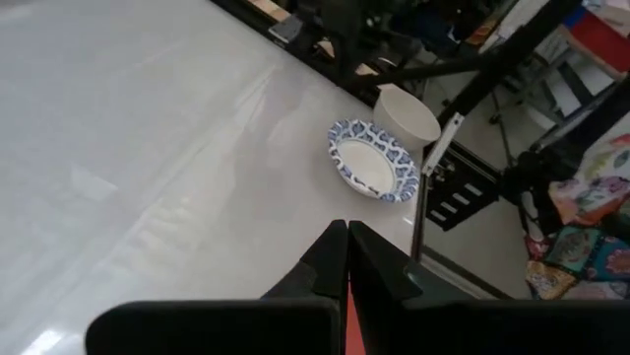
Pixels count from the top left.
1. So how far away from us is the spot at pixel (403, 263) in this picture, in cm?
Around 7.3 cm
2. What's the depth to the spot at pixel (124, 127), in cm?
Around 41.9 cm
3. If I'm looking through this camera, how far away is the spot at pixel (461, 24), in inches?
Around 86.5 in
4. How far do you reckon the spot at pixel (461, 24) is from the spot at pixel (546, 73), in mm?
Around 2588 mm
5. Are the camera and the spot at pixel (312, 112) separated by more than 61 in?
No
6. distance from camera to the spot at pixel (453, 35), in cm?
Around 229.3 cm
